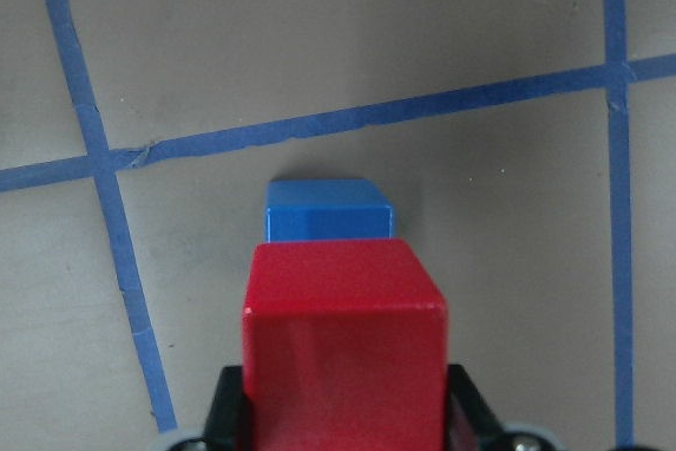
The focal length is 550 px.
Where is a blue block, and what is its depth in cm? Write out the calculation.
Position in the image: (307, 209)
Edge pixels: (266, 211), (392, 206)
Apparent size = sqrt((392 - 266)^2 + (211 - 206)^2) = 126 px
Physical size ≈ 4.8 cm
Distance from the camera = focal length * physical size / apparent size = 550 * 4.8 / 126 = 21.0 cm
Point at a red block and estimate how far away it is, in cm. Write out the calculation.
Position in the image: (347, 315)
Edge pixels: (243, 362), (445, 356)
Apparent size = sqrt((445 - 243)^2 + (362 - 356)^2) = 202 px
Physical size ≈ 4.9 cm
Distance from the camera = focal length * physical size / apparent size = 550 * 4.9 / 202 = 13.3 cm
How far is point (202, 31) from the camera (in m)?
0.235
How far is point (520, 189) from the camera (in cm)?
25.7
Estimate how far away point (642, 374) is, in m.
0.284
